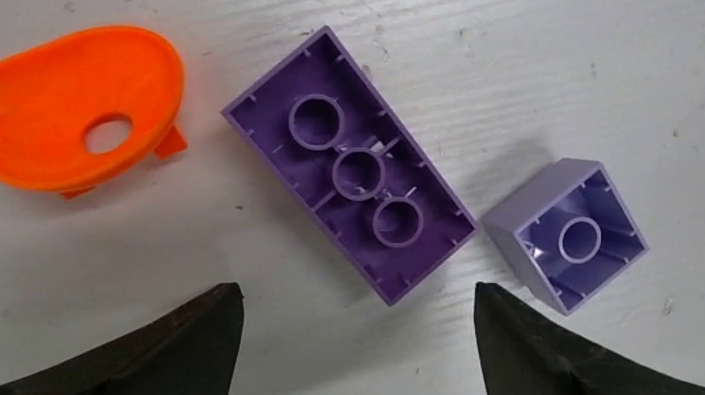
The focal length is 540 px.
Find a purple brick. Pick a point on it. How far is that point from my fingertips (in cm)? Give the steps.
Where the fingertips would meet: pixel (353, 294), depth ~ 14.9 cm
Purple brick: pixel (318, 119), depth ~ 13.0 cm
Ahead = object depth - fingertip depth = 13.0 - 14.9 = -1.9 cm
Right of the fingertips ~ -0.8 cm
Down from the fingertips ~ -4.4 cm
Distance = sqrt(ahead**2 + right**2 + down**2) = sqrt((-1.9)**2 + (-0.8)**2 + (-4.4)**2) = 4.9 cm
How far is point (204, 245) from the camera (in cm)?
14.7
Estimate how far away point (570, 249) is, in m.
0.159
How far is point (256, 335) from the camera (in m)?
0.155
